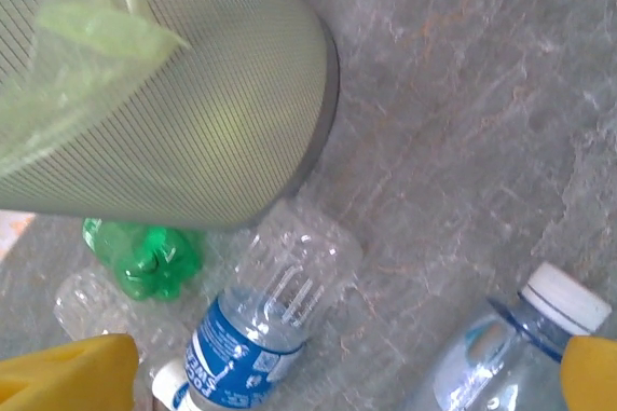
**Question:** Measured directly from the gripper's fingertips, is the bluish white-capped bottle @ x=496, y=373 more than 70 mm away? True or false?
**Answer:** true

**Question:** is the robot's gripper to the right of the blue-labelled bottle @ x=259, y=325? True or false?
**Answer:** true

